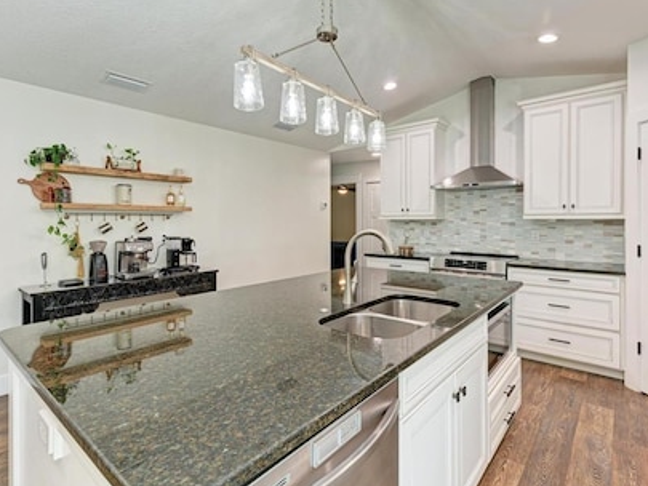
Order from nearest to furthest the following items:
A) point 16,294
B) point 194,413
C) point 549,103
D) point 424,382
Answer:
point 194,413
point 424,382
point 16,294
point 549,103

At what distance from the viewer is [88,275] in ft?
11.1

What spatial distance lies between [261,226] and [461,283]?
3.16m

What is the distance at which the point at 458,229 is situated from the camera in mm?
4728

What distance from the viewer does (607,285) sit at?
324cm

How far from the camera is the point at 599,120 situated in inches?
133

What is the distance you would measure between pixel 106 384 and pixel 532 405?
287 centimetres

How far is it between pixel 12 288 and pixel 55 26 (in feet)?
6.44

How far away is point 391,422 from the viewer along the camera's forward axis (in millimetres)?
1161

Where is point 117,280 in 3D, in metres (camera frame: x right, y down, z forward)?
(-1.74, 0.31, 3.37)

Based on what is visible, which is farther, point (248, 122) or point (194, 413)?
point (248, 122)

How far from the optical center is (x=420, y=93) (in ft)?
14.8

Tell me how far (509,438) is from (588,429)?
0.55 metres

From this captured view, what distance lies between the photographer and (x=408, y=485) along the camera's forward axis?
129 centimetres

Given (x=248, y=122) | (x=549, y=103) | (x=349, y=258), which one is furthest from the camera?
(x=248, y=122)

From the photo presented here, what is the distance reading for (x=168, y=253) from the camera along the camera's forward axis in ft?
12.8

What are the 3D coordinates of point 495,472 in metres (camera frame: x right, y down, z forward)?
(0.89, 1.18, 2.14)

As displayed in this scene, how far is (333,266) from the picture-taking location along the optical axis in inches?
318

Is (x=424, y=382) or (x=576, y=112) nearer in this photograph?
(x=424, y=382)

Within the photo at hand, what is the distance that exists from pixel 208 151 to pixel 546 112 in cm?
346

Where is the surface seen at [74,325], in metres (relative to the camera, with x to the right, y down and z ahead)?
(-0.94, 0.31, 1.52)

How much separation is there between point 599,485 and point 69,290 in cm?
351

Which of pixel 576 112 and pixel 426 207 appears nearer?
pixel 576 112
